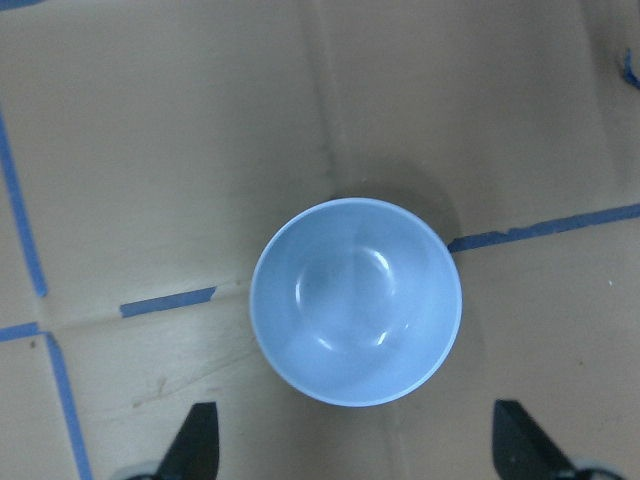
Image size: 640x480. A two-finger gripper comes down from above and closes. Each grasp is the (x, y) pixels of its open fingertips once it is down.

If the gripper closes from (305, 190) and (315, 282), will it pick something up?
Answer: Yes

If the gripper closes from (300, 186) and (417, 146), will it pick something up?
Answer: No

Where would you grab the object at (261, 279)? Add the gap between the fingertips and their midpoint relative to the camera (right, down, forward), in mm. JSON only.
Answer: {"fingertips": [[343, 294], [453, 252]], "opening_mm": 85, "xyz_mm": [54, 25, 333]}

